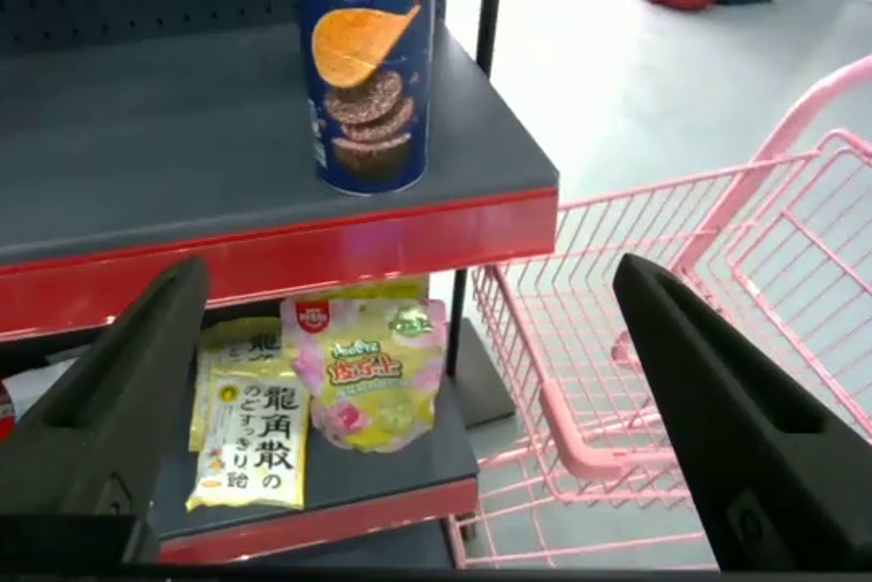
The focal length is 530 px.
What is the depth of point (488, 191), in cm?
30.3
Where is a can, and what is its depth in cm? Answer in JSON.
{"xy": [367, 37], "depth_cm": 23.7}
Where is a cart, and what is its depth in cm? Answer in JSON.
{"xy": [792, 253], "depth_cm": 150.3}
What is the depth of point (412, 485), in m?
0.612
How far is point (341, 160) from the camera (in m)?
0.285
